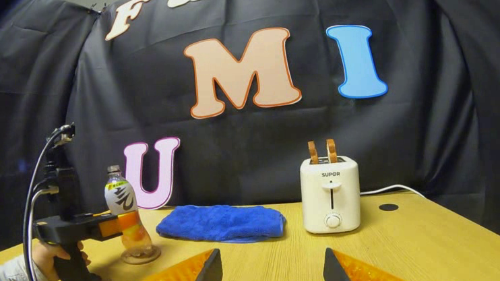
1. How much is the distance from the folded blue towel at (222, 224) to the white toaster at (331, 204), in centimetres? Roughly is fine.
27 cm
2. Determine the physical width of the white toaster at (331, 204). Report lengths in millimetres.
123 mm
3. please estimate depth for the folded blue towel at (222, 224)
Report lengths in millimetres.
509 mm
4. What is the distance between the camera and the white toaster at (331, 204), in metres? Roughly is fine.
0.42 m
